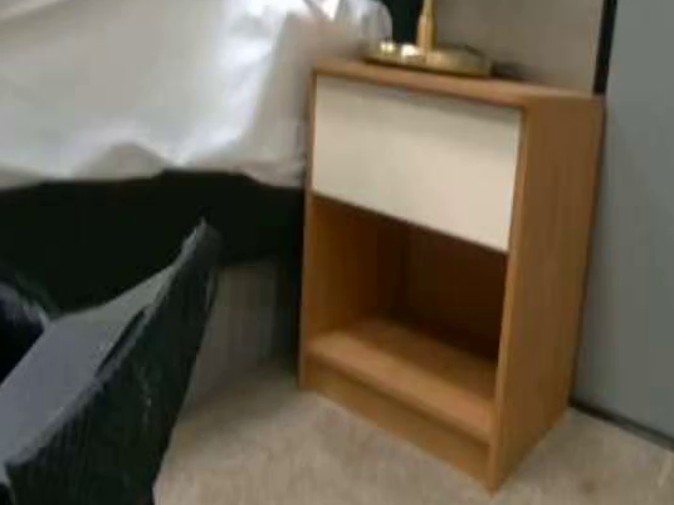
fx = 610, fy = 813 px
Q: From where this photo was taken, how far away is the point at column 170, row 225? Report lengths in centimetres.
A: Approximately 90.1 cm
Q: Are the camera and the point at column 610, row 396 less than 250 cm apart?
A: Yes
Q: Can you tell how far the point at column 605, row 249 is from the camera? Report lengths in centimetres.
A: Approximately 99.0 cm
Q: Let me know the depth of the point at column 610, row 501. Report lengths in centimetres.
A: Approximately 83.2 cm
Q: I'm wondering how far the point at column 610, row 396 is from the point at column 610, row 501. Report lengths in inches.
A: Approximately 8.6 in
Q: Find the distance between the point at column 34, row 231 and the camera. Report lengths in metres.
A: Approximately 0.761 m
